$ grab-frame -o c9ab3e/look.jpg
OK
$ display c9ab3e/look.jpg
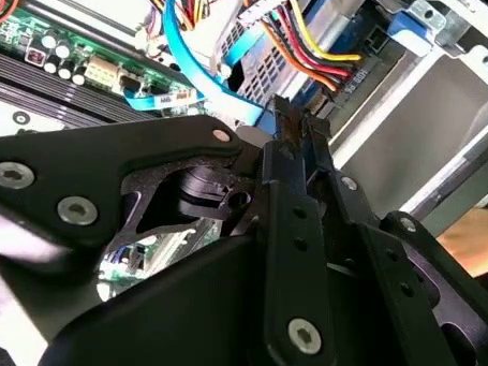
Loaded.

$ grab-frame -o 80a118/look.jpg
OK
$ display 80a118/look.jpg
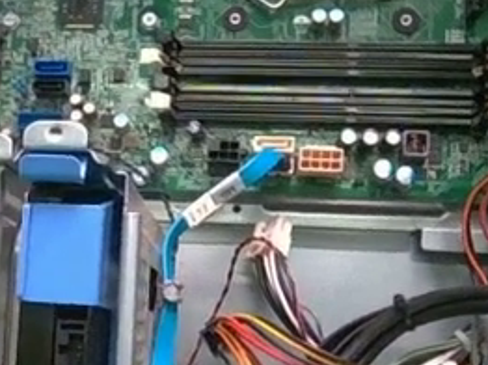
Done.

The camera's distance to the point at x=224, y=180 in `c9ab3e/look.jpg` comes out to 110 mm.
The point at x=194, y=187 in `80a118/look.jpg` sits 336 mm from the camera.
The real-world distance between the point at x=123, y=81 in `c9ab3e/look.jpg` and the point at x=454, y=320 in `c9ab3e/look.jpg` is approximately 261 mm.
